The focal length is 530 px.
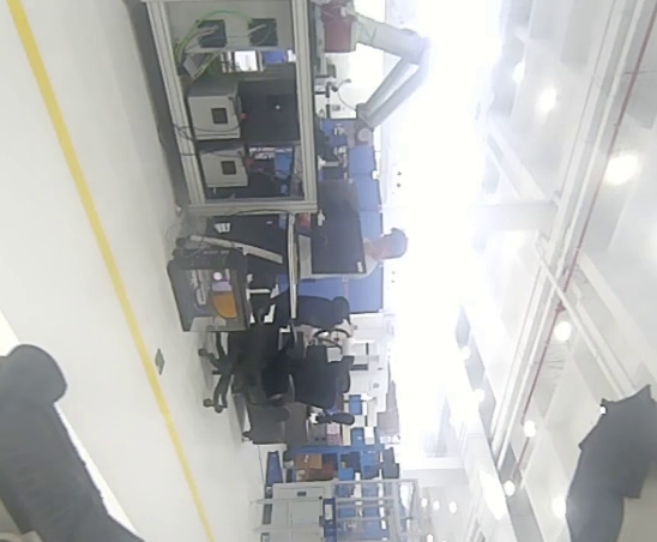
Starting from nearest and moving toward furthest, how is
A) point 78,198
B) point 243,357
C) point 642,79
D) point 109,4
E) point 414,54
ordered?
1. point 78,198
2. point 109,4
3. point 414,54
4. point 243,357
5. point 642,79

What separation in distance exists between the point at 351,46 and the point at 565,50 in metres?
3.777

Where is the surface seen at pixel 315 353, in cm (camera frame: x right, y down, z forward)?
(-10.0, 72.3, 435.4)

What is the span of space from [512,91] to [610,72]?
4.187 feet

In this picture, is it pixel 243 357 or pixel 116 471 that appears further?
pixel 243 357

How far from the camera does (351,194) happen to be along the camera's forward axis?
409.7 centimetres

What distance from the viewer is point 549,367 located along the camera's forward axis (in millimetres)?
6731

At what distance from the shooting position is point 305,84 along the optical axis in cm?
342.0

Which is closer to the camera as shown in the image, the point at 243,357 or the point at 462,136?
the point at 243,357

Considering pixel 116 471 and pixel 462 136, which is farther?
pixel 462 136

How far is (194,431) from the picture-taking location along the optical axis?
3.442 meters

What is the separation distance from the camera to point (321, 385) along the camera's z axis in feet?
14.405

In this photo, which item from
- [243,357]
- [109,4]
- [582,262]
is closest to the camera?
[109,4]

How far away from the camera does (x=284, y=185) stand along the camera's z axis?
3.721 metres

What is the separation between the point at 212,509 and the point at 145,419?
56.01 inches

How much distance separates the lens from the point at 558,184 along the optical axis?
635.7cm

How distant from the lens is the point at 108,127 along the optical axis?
8.642ft

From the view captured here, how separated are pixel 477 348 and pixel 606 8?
12.319 feet

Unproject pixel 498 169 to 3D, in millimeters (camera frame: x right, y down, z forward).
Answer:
(2062, -1100, 6833)

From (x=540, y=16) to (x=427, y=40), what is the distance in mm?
3545

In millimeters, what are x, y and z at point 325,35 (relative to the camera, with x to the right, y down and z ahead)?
(-9, -1284, 3489)

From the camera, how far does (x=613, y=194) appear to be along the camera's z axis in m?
5.877

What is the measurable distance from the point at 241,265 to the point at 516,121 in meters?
4.551
